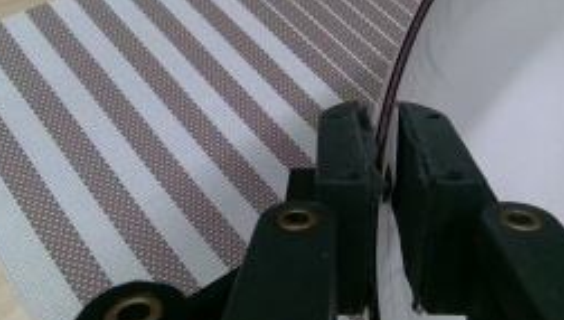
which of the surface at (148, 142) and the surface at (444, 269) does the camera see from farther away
the surface at (148, 142)
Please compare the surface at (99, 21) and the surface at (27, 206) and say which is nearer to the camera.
the surface at (27, 206)
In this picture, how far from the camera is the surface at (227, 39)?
24.5 cm
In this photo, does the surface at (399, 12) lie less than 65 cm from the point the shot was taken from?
yes
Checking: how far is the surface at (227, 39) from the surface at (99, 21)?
6.2 cm
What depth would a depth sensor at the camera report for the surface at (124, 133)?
21.4 cm
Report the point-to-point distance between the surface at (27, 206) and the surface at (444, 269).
16.9 cm
